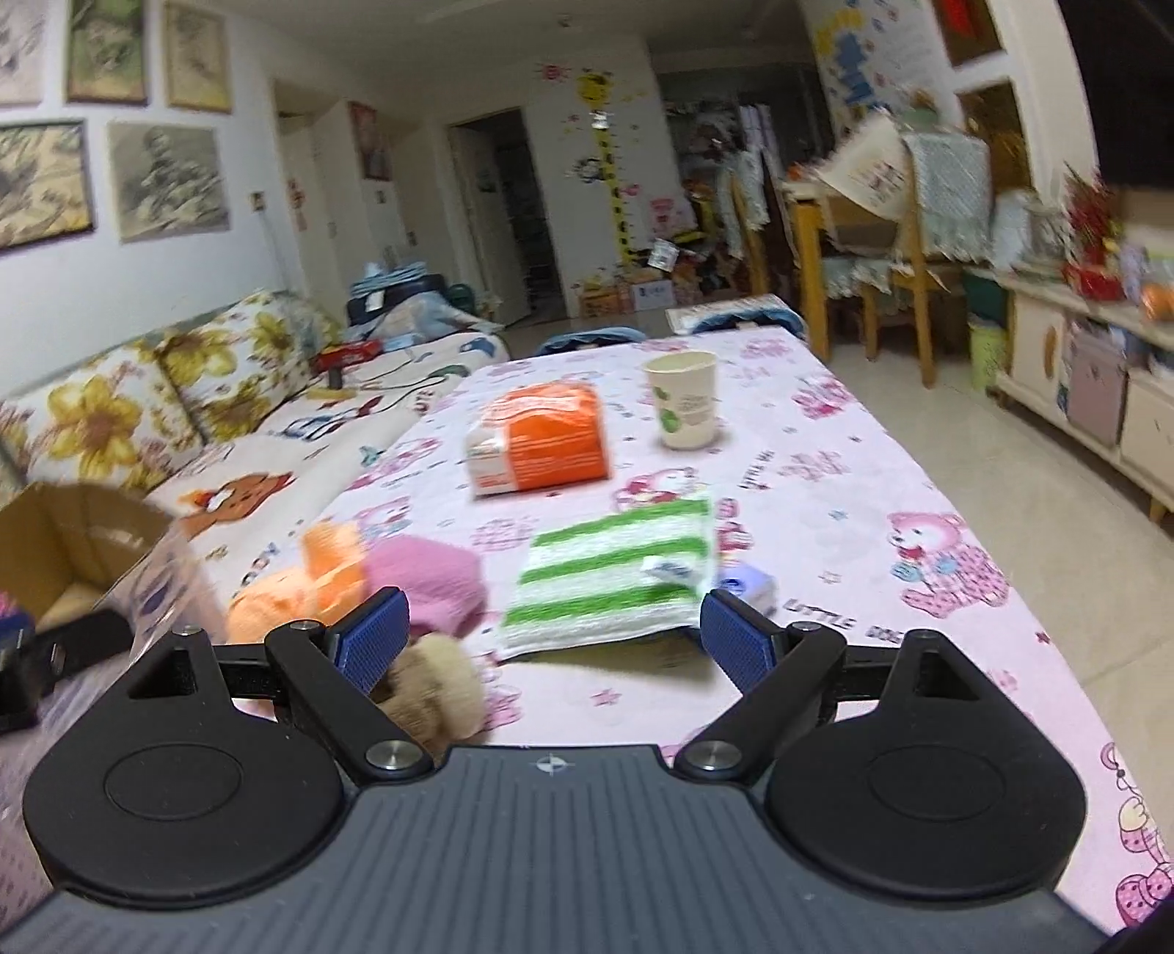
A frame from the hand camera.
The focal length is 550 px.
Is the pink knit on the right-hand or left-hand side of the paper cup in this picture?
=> Left
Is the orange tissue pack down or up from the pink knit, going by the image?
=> Up
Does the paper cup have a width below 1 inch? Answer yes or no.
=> No
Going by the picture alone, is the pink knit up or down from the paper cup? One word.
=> Down
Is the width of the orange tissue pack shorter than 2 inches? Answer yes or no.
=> No
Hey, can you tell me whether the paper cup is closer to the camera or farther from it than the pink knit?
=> Farther
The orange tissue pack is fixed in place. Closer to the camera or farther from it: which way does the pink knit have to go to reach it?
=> Farther
